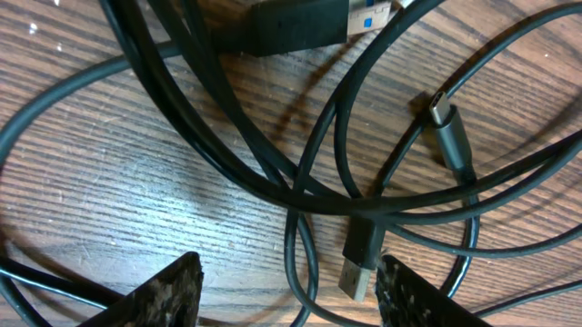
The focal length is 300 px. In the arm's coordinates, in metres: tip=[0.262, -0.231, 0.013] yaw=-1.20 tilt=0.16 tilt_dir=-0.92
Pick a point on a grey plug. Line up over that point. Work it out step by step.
Grey plug: pixel (449, 132)
Where the gripper would land: (281, 229)
Gap right in the picture ~ 0.055 m
Gap up in the picture ~ 0.041 m
Picture right, in the arm's axes = (cos(yaw), sin(yaw)) = (cos(-1.20), sin(-1.20)) = (0.362, -0.932)
Picture up, in the arm's axes = (-sin(yaw), cos(yaw)) = (0.932, 0.362)
Move = gap right * picture right + gap up * picture up = 0.055 * (0.362, -0.932) + 0.041 * (0.932, 0.362) = (0.058, -0.036) m
New position = tip + move = (0.262, -0.231) + (0.058, -0.036) = (0.320, -0.267) m
Length of the move = sqrt(0.058**2 + (-0.036)**2) = 0.068 m
Already lined up (within 0.02 m)? 0.068 >= 0.02, so no
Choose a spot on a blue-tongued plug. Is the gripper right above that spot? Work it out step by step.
Blue-tongued plug: pixel (301, 23)
Where the gripper would land: (281, 229)
Gap right in the picture ~ 0.004 m
Gap up in the picture ~ 0.072 m
Picture right, in the arm's axes = (cos(yaw), sin(yaw)) = (cos(-1.20), sin(-1.20)) = (0.362, -0.932)
Picture up, in the arm's axes = (-sin(yaw), cos(yaw)) = (0.932, 0.362)
Move = gap right * picture right + gap up * picture up = 0.004 * (0.362, -0.932) + 0.072 * (0.932, 0.362) = (0.069, 0.022) m
New position = tip + move = (0.262, -0.231) + (0.069, 0.022) = (0.331, -0.209) m
Length of the move = sqrt(0.069**2 + 0.022**2) = 0.072 m
Lined up (within 0.02 m)? 0.072 >= 0.02, so no
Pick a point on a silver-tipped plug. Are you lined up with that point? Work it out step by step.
Silver-tipped plug: pixel (362, 259)
Where the gripper would land: (281, 229)
Gap right in the picture ~ 0.026 m
Gap up in the picture ~ -0.002 m
Picture right, in the arm's axes = (cos(yaw), sin(yaw)) = (cos(-1.20), sin(-1.20)) = (0.362, -0.932)
Picture up, in the arm's axes = (-sin(yaw), cos(yaw)) = (0.932, 0.362)
Move = gap right * picture right + gap up * picture up = 0.026 * (0.362, -0.932) + (-0.002) * (0.932, 0.362) = (0.008, -0.025) m
New position = tip + move = (0.262, -0.231) + (0.008, -0.025) = (0.270, -0.256) m
Length of the move = sqrt(0.008**2 + (-0.025)**2) = 0.026 m
Lined up (within 0.02 m)? 0.026 >= 0.02, so no
